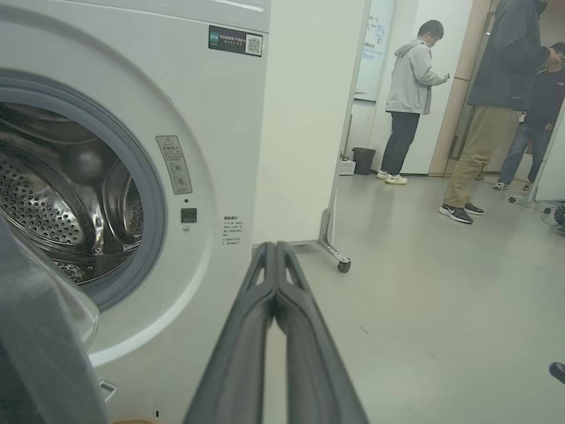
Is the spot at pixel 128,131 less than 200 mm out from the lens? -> Nope.
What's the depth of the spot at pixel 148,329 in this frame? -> 435 mm.
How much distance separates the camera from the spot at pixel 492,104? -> 1844 mm.
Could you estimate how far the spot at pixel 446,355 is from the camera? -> 855 mm.
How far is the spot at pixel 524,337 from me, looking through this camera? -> 961 mm.
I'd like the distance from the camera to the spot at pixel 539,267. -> 1497 mm.
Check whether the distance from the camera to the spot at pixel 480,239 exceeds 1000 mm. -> Yep.
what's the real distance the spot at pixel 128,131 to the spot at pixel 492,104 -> 2227 mm.
